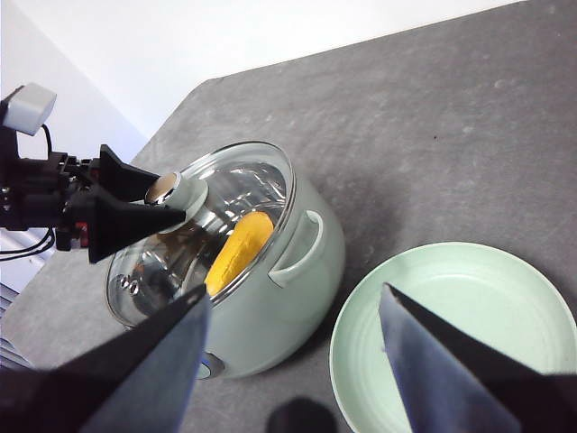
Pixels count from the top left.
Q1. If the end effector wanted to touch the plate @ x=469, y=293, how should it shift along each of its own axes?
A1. Right by 15.7 cm, down by 12.6 cm, forward by 20.1 cm

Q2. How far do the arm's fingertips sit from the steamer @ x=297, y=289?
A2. Roughly 24.2 cm

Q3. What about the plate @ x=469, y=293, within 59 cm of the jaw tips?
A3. Yes

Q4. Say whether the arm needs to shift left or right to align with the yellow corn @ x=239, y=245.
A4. Left

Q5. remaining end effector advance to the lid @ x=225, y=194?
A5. Roughly 37.1 cm

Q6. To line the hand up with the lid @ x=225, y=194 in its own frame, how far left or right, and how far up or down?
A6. Left by 8.7 cm, down by 8.8 cm

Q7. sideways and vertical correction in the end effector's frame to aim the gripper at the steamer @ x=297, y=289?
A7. Right by 0.3 cm, down by 12.5 cm

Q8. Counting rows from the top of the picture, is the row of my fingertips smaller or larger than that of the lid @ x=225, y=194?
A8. Larger

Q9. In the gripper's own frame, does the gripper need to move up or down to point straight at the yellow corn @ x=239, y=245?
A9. Down

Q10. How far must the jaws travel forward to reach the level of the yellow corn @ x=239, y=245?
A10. Roughly 29.1 cm

